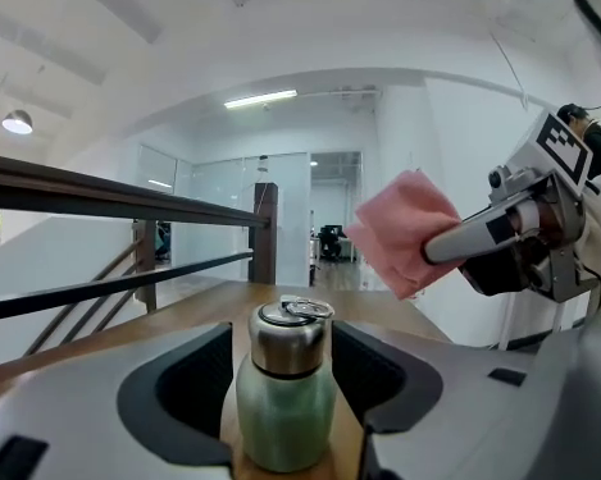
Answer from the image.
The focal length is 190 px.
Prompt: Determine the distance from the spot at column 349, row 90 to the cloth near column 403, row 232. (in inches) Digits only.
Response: 136.0

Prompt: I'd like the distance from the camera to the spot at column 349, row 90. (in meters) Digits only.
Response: 2.577

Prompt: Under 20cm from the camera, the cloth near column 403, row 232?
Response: yes

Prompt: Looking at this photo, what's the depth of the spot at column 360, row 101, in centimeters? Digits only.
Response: 313.5

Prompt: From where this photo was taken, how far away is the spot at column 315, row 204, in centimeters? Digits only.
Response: 450.9

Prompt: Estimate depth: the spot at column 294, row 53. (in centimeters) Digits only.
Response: 128.3

